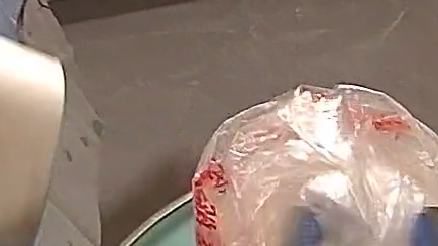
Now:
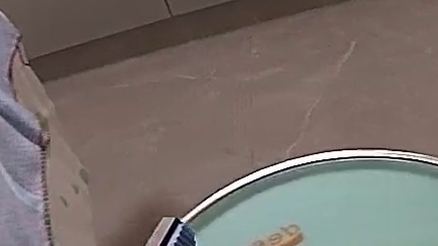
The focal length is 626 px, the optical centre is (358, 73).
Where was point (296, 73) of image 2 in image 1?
[339, 38]
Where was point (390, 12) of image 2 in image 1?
out of view
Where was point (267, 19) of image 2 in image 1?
out of view
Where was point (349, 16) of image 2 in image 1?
out of view
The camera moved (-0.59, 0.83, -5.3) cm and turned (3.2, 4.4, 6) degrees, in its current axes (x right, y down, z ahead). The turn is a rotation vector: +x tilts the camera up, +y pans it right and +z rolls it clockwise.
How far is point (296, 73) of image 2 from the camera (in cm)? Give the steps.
Match in image 1: (339, 38)
Lens distortion: small
Without the rotation = (339, 38) rotated by (-3.2, -4.4, -6) degrees = (289, 78)
Shift in x = 289 - 296 = -7 px, too small to triangulate
Estimated depth ≈ 109.8 cm
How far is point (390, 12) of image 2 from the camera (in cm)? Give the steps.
Match in image 1: out of view, so can't triangulate
Estimated depth ≈ 119.4 cm
